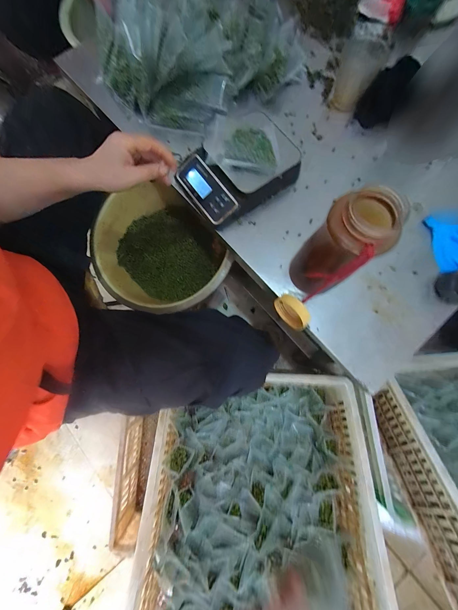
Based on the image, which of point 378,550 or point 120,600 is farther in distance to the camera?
point 120,600

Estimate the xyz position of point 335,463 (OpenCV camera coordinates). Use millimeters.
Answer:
(234, 349, 495)

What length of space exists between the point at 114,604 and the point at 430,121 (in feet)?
5.585

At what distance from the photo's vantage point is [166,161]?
1.233 feet

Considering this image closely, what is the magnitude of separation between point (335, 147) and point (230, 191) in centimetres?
28.6

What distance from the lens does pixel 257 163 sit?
1.316ft

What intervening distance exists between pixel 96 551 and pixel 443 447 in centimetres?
101.6

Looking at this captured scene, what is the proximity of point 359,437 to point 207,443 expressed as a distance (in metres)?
0.338

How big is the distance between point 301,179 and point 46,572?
1.322 m

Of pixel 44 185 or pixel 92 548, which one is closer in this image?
pixel 44 185

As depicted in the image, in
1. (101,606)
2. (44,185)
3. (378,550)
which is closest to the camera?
(44,185)

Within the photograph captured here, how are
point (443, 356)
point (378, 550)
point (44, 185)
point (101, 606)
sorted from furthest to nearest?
point (101, 606) > point (443, 356) > point (378, 550) > point (44, 185)

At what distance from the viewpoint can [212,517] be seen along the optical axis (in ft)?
1.540

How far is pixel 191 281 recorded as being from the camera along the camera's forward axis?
62.7 centimetres

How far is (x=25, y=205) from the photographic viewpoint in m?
0.346

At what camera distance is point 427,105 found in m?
0.583

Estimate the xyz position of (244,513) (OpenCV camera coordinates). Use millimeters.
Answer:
(33, 438, 472)

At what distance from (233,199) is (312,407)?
0.501 meters

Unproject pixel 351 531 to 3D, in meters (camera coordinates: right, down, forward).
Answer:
(0.259, 0.480, 0.476)

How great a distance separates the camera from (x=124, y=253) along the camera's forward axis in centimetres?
62.9

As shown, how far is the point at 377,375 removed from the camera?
1.292ft

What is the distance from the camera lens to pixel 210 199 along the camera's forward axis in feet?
1.418
